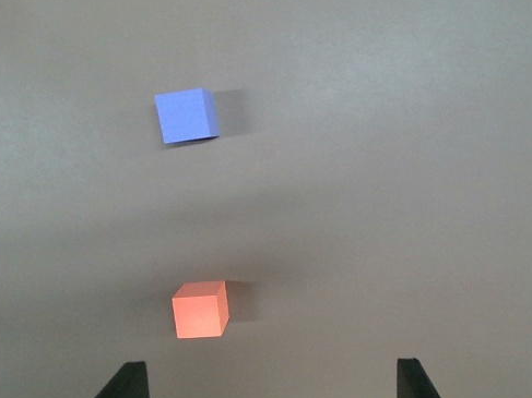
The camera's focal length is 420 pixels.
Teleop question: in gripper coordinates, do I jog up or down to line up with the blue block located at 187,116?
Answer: up
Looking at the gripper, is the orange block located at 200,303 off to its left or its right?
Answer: left
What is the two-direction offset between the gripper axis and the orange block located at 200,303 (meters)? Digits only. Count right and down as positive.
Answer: (-0.122, 0.110)
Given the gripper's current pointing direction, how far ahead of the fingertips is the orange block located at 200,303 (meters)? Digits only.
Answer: 0.400
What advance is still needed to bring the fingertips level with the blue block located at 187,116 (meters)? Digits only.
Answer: 0.377
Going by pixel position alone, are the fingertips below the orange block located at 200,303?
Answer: yes
